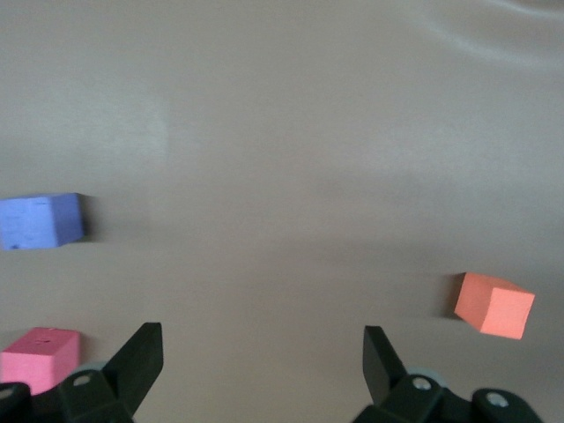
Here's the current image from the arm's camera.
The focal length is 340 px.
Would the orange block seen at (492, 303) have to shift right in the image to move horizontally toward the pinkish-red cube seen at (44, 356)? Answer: no
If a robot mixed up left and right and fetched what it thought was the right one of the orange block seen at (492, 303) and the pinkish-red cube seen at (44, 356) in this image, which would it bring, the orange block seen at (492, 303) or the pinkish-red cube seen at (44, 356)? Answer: the pinkish-red cube
